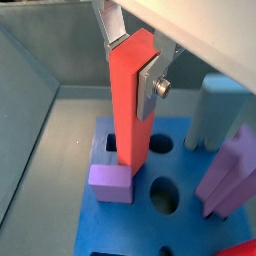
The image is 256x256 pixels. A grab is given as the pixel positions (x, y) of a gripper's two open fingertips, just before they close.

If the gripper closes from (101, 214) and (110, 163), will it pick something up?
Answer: Yes

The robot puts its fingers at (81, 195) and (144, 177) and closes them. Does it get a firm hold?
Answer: Yes

